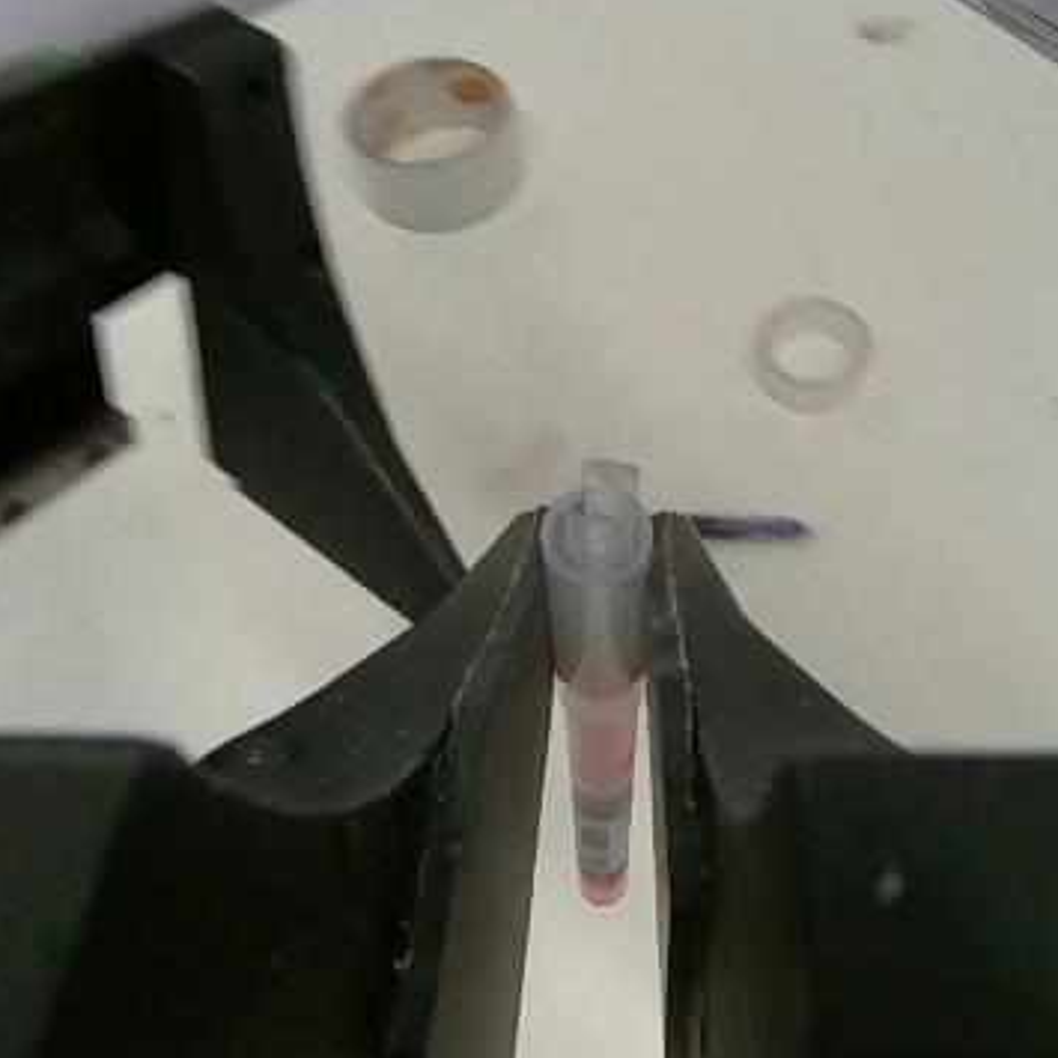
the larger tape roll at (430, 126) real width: 8.1 centimeters
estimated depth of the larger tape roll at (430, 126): 63.1 centimeters
